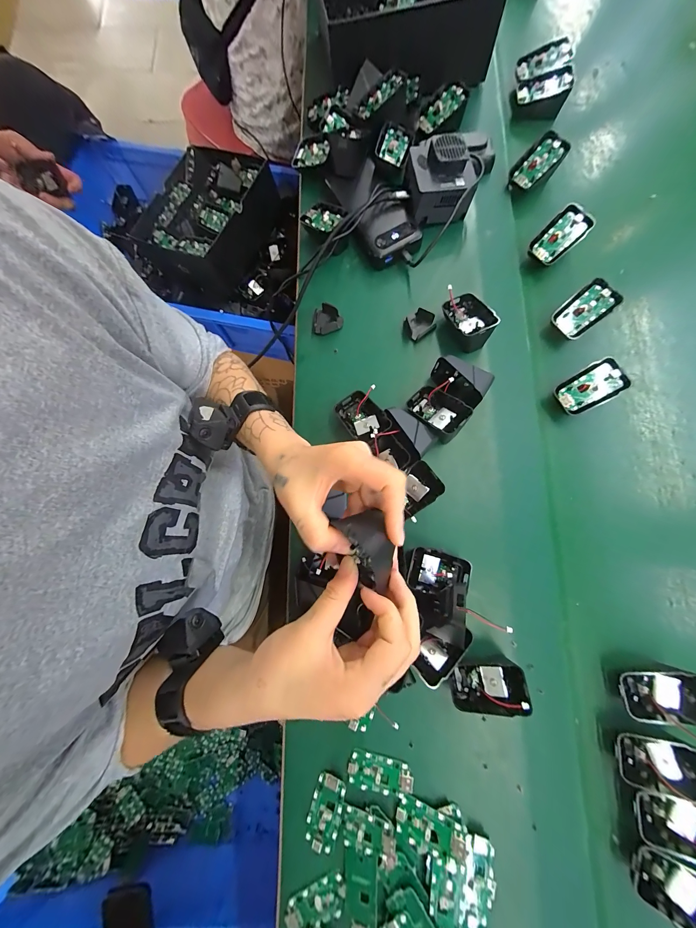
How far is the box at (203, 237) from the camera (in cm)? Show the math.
Edges: (267, 162), (147, 283)
True span: about 34.9 cm
Span in the image = sqrt((267 - 147)^2 + (283 - 162)^2) = 170 px
Focal length: about 300 px
Depth = focal length * true span / span in the image = 300 * 34.9 / 170 = 61.6 cm
